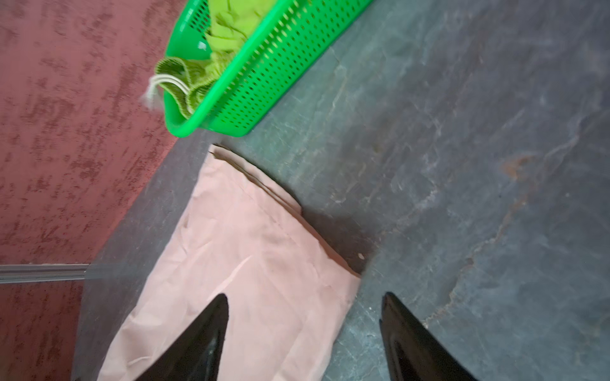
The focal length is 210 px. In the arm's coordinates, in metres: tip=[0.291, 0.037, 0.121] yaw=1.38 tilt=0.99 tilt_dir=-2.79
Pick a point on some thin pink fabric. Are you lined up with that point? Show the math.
Thin pink fabric: at (244, 248)
Spot straight below the gripper: (383, 285)
Offset right in the picture: about -0.159 m
Offset up in the picture: about 0.034 m
Picture right, in the arm's axes = (cos(yaw), sin(yaw)) = (cos(1.38), sin(1.38)) = (0.190, 0.982)
Picture up, in the arm's axes = (-sin(yaw), cos(yaw)) = (-0.982, 0.190)
Move = offset right * picture right + offset up * picture up = -0.159 * (0.190, 0.982) + 0.034 * (-0.982, 0.190) = (-0.064, -0.150) m
Target = tip + move = (0.291, 0.037) + (-0.064, -0.150) = (0.227, -0.113) m
Length of the move = sqrt((-0.064)^2 + (-0.150)^2) = 0.163 m
Lined up (within 0.02 m)? 0.163 >= 0.02, so no
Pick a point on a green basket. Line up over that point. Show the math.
Green basket: at (301, 25)
Spot straight below the gripper: (383, 285)
Offset right in the picture: about -0.035 m
Offset up in the picture: about 0.245 m
Picture right, in the arm's axes = (cos(yaw), sin(yaw)) = (cos(1.38), sin(1.38)) = (0.190, 0.982)
Picture up, in the arm's axes = (-sin(yaw), cos(yaw)) = (-0.982, 0.190)
Move = offset right * picture right + offset up * picture up = -0.035 * (0.190, 0.982) + 0.245 * (-0.982, 0.190) = (-0.247, 0.012) m
Target = tip + move = (0.291, 0.037) + (-0.247, 0.012) = (0.044, 0.049) m
Length of the move = sqrt((-0.247)^2 + 0.012^2) = 0.247 m
Lined up before moving (within 0.02 m)? 0.247 >= 0.02, so no
